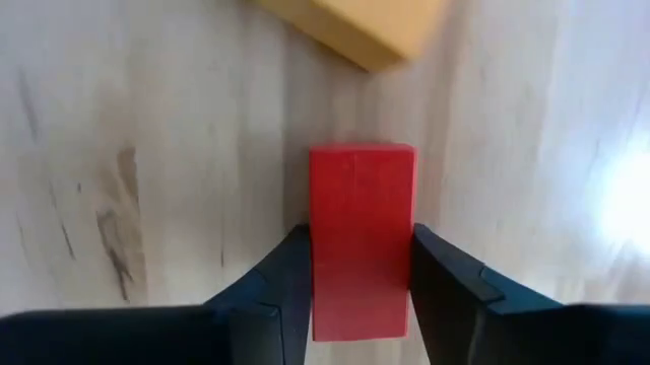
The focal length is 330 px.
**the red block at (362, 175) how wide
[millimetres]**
Maybe 28 mm.

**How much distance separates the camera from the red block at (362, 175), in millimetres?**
Approximately 88 mm.

